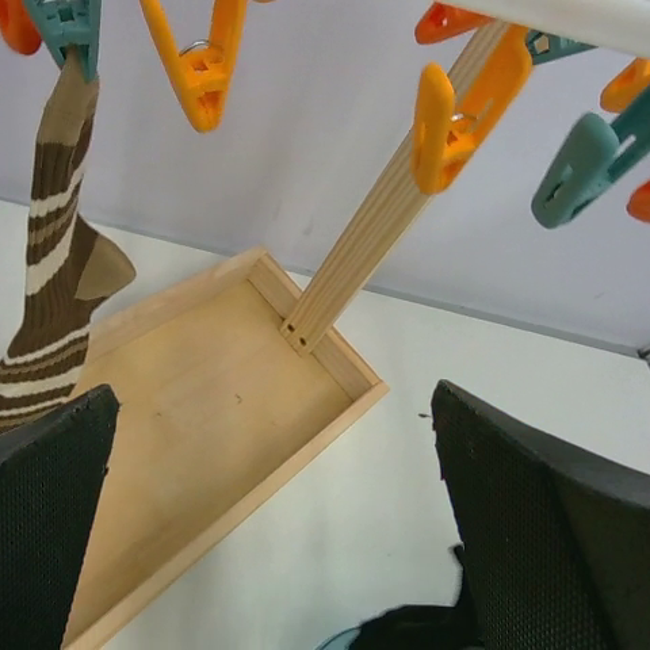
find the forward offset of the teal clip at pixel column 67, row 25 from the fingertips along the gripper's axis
4.1 in
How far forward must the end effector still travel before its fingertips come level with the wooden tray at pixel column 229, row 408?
8.6 in
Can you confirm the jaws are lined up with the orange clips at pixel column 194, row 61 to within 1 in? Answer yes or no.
no
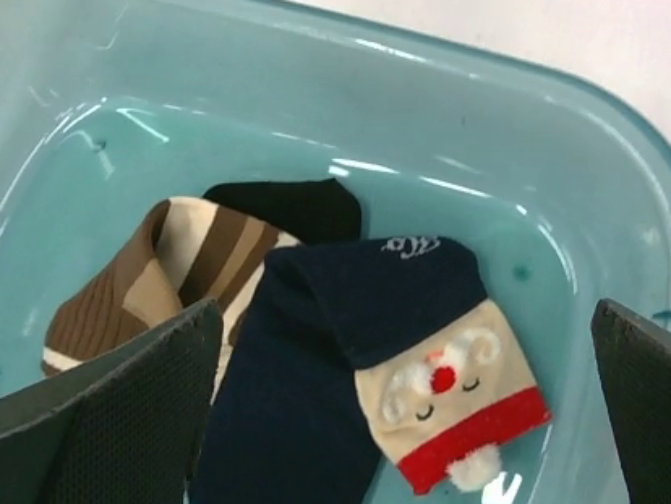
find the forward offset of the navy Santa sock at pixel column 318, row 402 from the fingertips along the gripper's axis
1.3 in
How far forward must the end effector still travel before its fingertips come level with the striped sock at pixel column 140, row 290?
2.9 in
